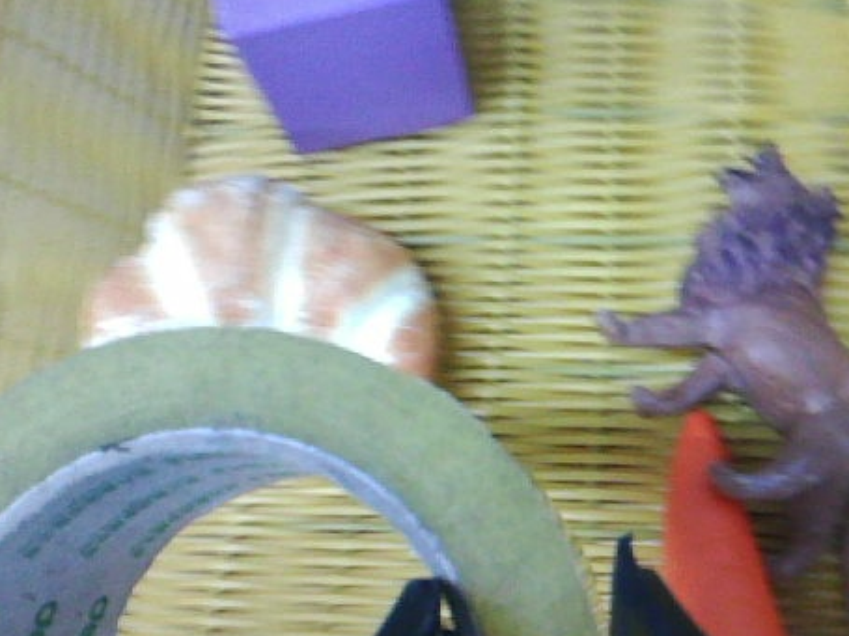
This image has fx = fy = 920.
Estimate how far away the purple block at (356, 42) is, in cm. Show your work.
Physical span ≈ 5.8 cm
Edge pixels: (246, 63), (453, 25)
Span in the image = √((453 − 246)² + (63 − 25)²) = 210 px
Distance from the camera = focal length × physical span / span in the image = 920 × 5.8 / 210 = 25.4 cm
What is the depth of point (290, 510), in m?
0.272
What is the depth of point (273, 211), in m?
0.251
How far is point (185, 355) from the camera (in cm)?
12.8
